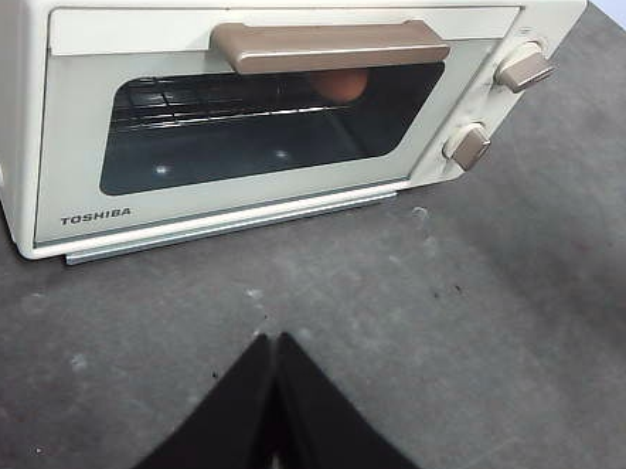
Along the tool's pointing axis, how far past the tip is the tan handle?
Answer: Close to 21.7 centimetres.
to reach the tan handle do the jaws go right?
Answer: Yes.
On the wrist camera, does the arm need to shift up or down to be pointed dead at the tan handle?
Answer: The answer is up.
